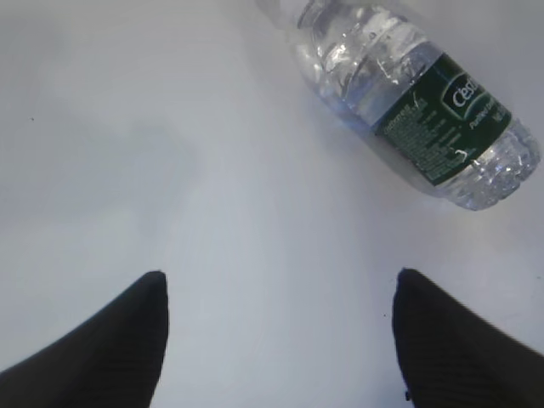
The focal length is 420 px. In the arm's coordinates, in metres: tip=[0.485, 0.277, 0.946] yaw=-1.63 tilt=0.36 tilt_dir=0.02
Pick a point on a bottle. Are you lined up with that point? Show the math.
Bottle: pixel (367, 59)
Going straight down, the gripper lands at: (283, 234)
Offset right in the image ~ 0.049 m
Offset up in the image ~ 0.108 m
Image right, in the arm's axes = (cos(yaw), sin(yaw)) = (cos(-1.63), sin(-1.63)) = (-0.059, -0.998)
Image up, in the arm's axes = (-sin(yaw), cos(yaw)) = (0.998, -0.059)
Move = offset right * image right + offset up * image up = 0.049 * (-0.059, -0.998) + 0.108 * (0.998, -0.059) = (0.105, -0.055) m
Goal = tip + move = (0.485, 0.277) + (0.105, -0.055) = (0.590, 0.222) m
Distance to move = sqrt(0.105**2 + (-0.055)**2) = 0.119 m
Lined up (within 0.02 m)? 0.119 >= 0.02, so no
